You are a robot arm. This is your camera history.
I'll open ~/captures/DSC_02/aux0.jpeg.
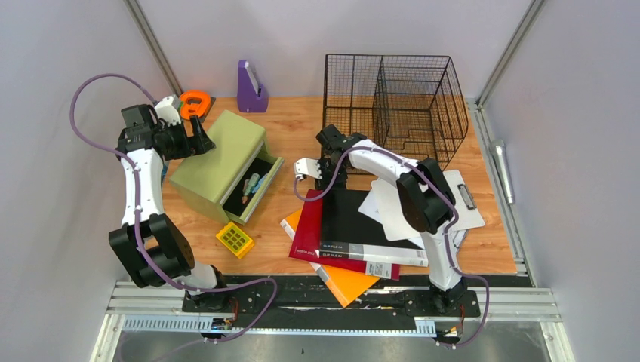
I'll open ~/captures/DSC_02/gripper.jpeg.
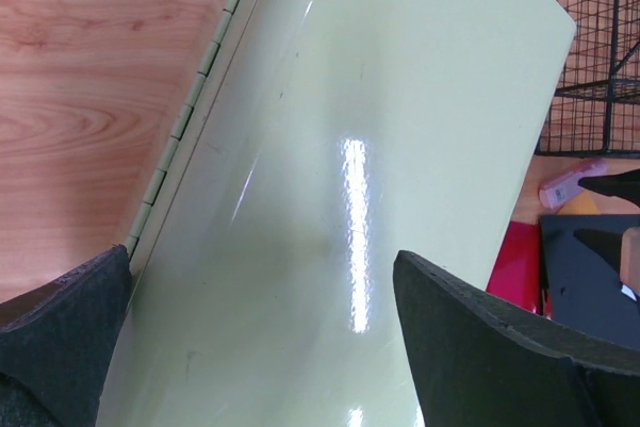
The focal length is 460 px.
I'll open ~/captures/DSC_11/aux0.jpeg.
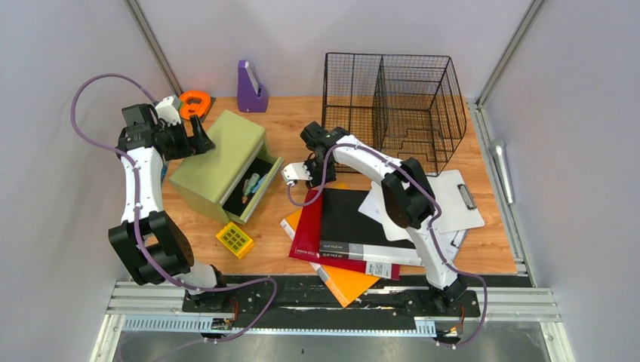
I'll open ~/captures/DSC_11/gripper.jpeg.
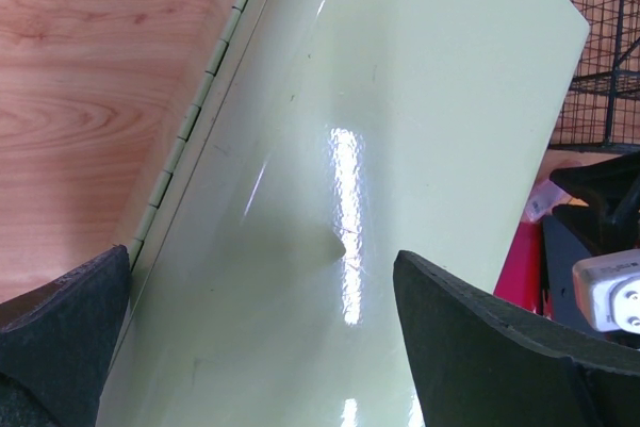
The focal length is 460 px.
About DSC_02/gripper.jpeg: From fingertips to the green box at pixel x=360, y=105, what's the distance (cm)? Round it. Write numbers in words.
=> six centimetres
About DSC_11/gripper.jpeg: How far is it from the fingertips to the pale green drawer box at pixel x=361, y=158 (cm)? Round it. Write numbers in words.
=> five centimetres
